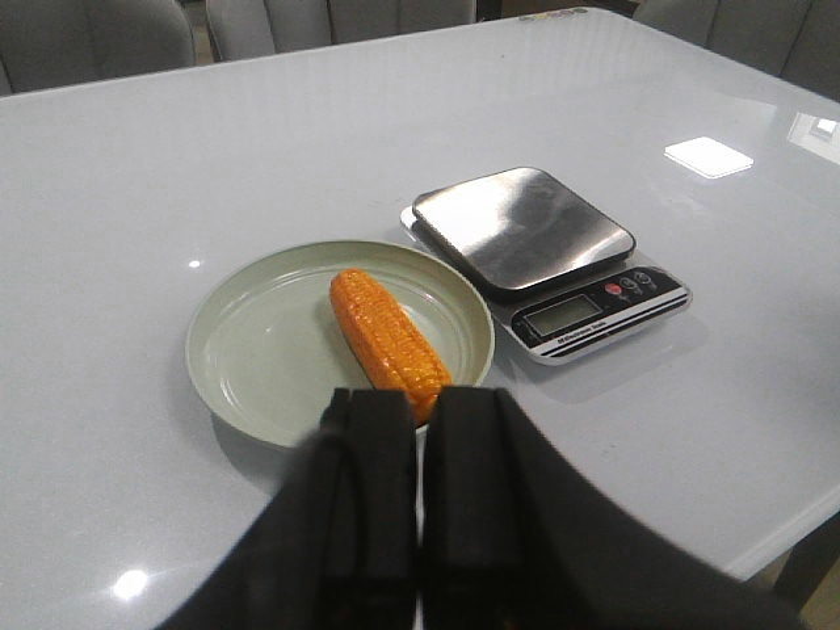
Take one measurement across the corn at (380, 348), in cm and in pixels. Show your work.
Physical size ≈ 4.0 cm
Opposite edges: (361, 363), (412, 324)
Size in the image = √((412 - 361)² + (363 - 324)²) = 64 px
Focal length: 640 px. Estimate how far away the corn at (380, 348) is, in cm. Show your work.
Distance from the camera = focal length × physical size / size in the image = 640 × 4.0 / 64 = 40.0 cm
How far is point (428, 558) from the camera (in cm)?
8.1
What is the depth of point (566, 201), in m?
0.54
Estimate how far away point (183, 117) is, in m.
0.72
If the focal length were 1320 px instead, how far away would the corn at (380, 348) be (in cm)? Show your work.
Distance from the camera = focal length × physical size / size in the image = 1320 × 4.0 / 64 = 82.5 cm
